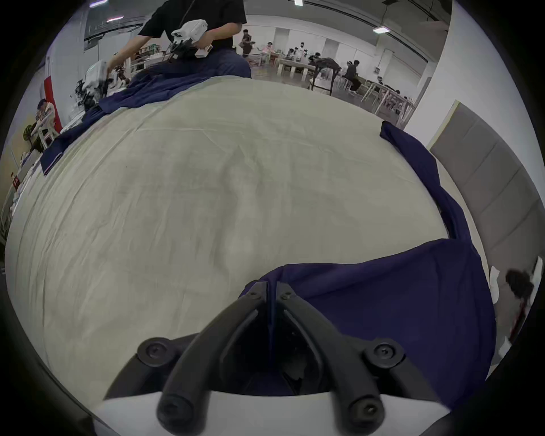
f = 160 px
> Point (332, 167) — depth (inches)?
approx. 7.8 in
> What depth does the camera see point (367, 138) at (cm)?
approx. 29.7 cm
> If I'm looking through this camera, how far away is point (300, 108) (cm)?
approx. 31.6 cm
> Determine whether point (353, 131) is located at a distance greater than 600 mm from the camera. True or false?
false
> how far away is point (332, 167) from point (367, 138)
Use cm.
approx. 20.4 cm
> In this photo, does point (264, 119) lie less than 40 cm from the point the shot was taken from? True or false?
true
